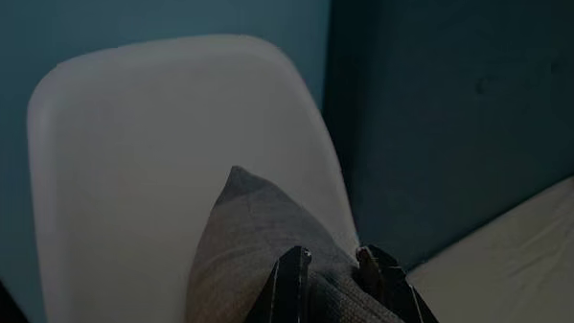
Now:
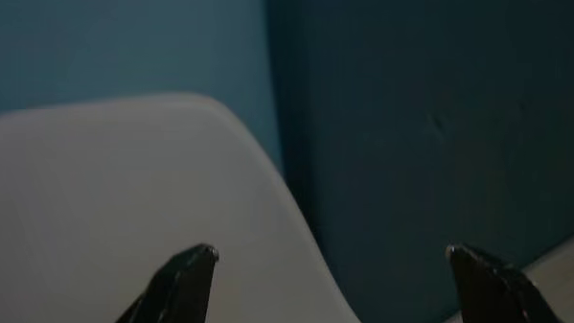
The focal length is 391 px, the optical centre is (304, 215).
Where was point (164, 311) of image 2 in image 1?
on the gripper
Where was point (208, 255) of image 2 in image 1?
on the gripper
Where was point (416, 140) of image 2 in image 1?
[446, 108]
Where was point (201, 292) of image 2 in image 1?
on the gripper
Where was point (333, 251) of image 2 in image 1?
[354, 206]
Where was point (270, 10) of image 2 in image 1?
out of view
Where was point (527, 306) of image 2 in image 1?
on the gripper
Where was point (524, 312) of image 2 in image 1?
on the gripper
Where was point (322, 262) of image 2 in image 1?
[342, 212]
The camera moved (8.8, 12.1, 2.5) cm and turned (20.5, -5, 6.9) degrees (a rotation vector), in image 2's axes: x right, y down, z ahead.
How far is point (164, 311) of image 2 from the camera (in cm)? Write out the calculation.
Same point in image 1: it moves with the camera, so can't triangulate
Depth by eye ≈ 7.7 cm
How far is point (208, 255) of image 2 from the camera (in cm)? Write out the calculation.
Same point in image 1: it moves with the camera, so can't triangulate
Depth by eye ≈ 10.6 cm
